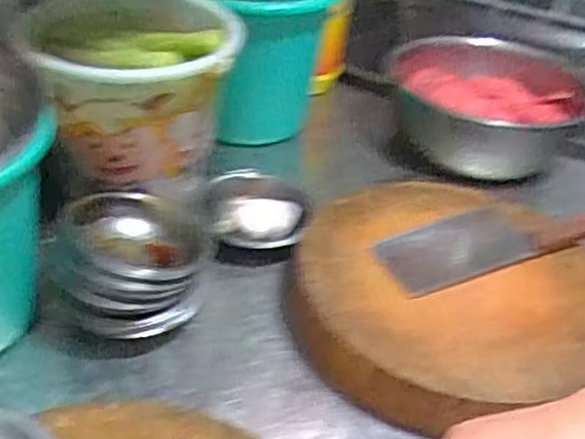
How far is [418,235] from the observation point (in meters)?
0.84

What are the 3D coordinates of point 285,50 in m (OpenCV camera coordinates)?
(-0.012, -0.256, 1.030)

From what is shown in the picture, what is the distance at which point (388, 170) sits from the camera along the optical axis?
1.06 m

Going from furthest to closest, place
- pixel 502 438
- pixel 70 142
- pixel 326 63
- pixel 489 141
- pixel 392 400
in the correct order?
pixel 326 63 > pixel 489 141 > pixel 70 142 > pixel 392 400 > pixel 502 438

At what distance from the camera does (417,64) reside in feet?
3.74

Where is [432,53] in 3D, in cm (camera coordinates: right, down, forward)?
(23.2, -27.8, 116.8)

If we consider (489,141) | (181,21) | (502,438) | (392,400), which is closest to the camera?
(502,438)

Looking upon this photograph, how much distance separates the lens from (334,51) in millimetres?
1195

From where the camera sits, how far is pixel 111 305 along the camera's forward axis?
2.235 feet

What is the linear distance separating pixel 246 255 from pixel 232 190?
130 mm

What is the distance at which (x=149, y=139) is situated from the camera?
31.90 inches

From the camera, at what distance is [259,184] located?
0.97 meters

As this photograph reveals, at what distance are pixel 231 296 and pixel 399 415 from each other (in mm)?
246

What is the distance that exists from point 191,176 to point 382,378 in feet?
1.22

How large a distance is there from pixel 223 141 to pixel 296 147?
12.7 centimetres

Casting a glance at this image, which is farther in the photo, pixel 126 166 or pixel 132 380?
pixel 126 166

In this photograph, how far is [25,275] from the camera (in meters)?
0.65

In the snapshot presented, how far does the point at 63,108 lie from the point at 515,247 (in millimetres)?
563

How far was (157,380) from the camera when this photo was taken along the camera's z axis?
717mm

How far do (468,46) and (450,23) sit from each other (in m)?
0.48

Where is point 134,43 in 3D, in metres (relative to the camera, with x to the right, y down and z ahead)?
(-0.206, -0.229, 0.860)

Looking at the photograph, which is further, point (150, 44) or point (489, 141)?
point (489, 141)

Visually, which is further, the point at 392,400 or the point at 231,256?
the point at 231,256
